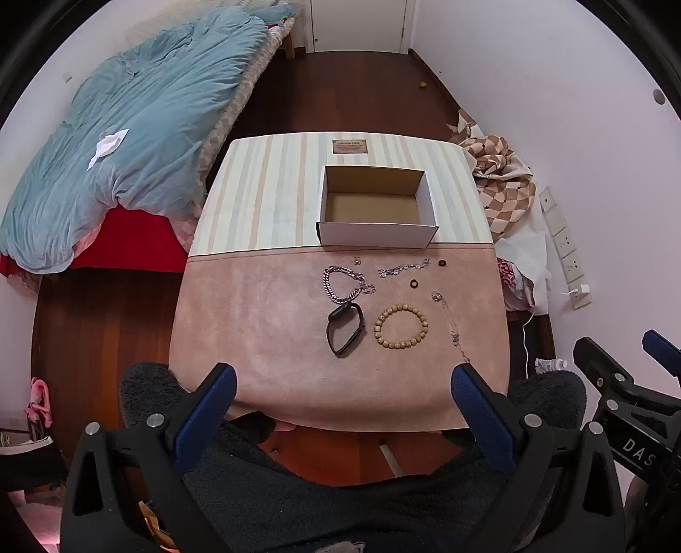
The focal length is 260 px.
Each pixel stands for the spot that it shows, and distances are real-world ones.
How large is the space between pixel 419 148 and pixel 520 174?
49.2 cm

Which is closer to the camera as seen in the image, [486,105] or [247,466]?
[247,466]

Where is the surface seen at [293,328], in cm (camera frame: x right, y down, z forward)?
(-7.3, 5.9, 38.4)

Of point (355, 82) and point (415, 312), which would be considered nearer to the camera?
point (415, 312)

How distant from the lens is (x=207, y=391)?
0.269ft

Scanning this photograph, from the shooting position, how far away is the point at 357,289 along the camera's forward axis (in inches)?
15.87

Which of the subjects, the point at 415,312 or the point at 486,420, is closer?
the point at 486,420

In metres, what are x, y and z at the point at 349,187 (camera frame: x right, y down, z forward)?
(0.013, -0.185, 0.452)

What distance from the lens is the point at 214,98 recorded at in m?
0.50

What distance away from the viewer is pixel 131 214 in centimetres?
45.0

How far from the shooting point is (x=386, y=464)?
26.74 inches

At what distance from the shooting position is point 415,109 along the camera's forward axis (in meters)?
1.27

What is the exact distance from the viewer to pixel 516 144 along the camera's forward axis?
80.3 centimetres

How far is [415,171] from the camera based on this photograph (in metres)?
0.41

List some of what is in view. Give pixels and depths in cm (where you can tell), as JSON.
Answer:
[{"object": "thin silver bracelet", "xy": [404, 266]}, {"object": "thin chain", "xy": [453, 329]}, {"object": "wooden bead bracelet", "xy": [400, 326]}, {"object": "black band", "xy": [344, 329]}, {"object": "chunky silver chain bracelet", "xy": [340, 283]}, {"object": "empty white cardboard box", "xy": [377, 212], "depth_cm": 45.2}]

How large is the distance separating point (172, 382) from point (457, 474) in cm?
45.9

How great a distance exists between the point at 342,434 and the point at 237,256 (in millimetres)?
609

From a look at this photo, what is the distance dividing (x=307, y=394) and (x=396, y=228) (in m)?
0.27
